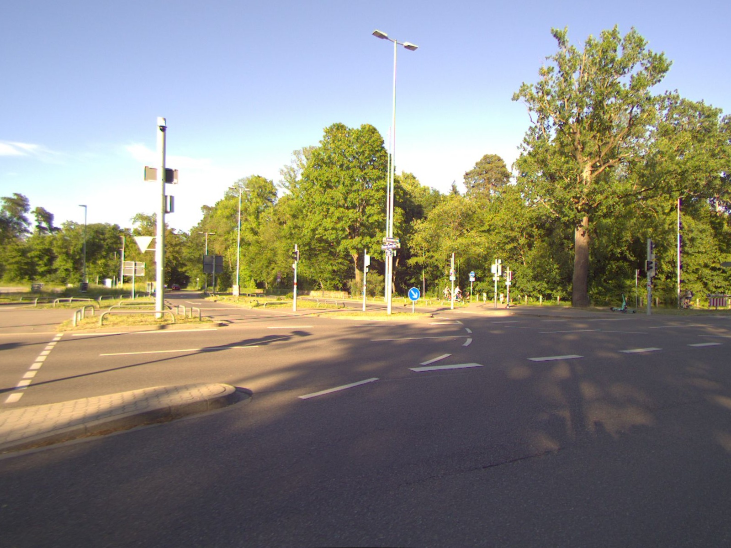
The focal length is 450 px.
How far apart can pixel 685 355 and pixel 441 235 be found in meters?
43.6

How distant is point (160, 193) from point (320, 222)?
40711 millimetres

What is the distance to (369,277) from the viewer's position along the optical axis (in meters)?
53.9

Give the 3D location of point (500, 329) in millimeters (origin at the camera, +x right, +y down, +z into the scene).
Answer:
(3855, 1529, 12913)

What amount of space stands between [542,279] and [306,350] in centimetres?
4229

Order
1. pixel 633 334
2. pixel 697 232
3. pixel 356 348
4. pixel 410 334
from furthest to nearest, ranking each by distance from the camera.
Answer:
pixel 697 232 > pixel 633 334 > pixel 410 334 > pixel 356 348

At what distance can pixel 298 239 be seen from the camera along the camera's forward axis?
59920 mm

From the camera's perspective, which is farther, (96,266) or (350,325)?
(96,266)

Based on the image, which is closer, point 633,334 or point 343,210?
point 633,334

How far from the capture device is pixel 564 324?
14914mm

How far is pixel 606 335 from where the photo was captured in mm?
11957

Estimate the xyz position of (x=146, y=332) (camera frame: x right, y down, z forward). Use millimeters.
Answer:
(-5215, 1347, 10713)

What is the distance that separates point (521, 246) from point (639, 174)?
2709 centimetres

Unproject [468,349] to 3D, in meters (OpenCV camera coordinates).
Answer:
(2.09, 1.47, 9.14)

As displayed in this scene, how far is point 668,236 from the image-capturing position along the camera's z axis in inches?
1475

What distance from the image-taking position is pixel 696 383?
6554 millimetres

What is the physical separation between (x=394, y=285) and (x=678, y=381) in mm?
65013

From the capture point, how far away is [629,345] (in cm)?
1005

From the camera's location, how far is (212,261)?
187ft

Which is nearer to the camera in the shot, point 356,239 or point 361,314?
point 361,314

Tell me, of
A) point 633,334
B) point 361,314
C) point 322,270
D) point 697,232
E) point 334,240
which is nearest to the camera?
point 633,334

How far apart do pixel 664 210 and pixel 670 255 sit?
418 centimetres

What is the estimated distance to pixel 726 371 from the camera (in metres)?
7.60
